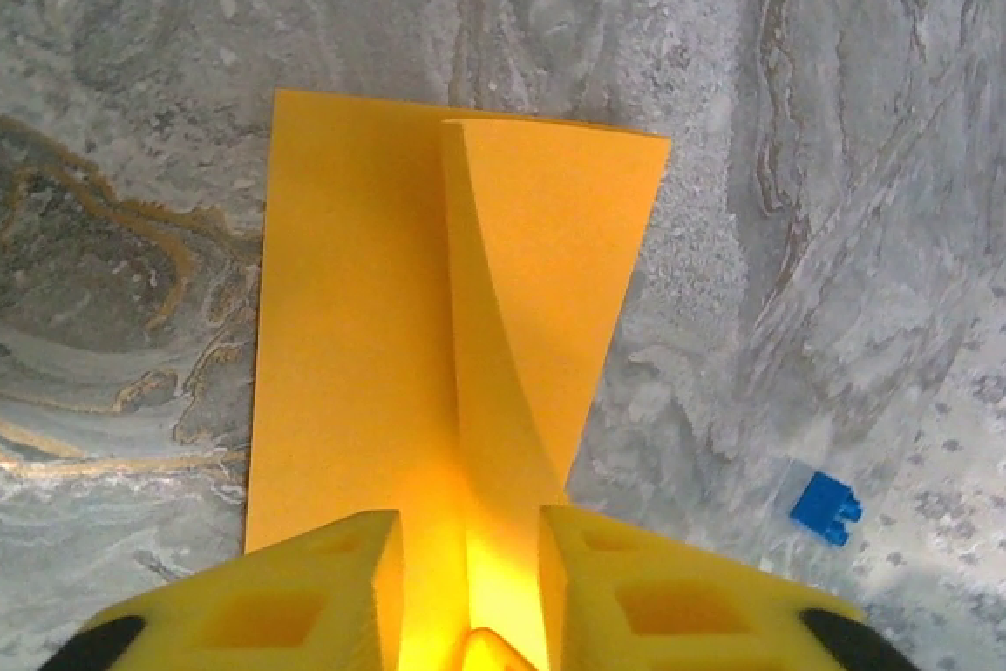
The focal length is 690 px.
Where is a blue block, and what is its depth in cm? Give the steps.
Location: (825, 504)
Edges: (804, 493), (852, 522)
Size in pixels = √((852 − 804)² + (522 − 493)²) = 56 px
Physical size ≈ 3.1 cm
Depth = focal length × physical size / size in pixels = 690 × 3.1 / 56 = 38.2 cm
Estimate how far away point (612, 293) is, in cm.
18.2
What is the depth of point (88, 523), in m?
0.110
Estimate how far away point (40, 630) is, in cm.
11.1
